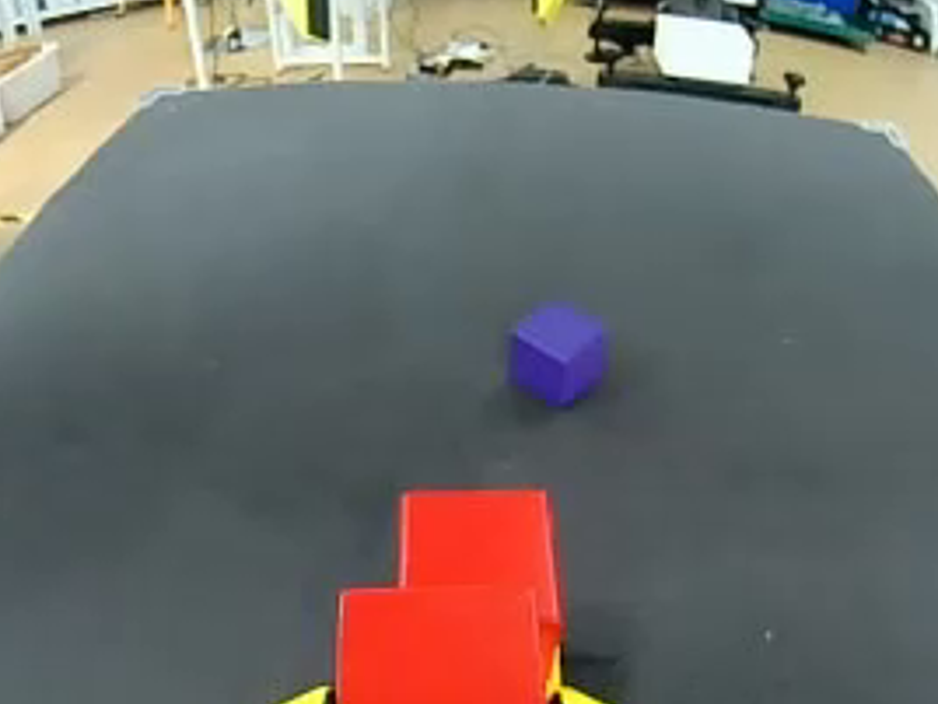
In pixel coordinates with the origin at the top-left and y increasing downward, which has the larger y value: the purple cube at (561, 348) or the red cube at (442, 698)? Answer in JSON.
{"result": "the red cube"}
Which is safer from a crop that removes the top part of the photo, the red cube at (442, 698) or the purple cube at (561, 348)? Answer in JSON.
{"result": "the red cube"}
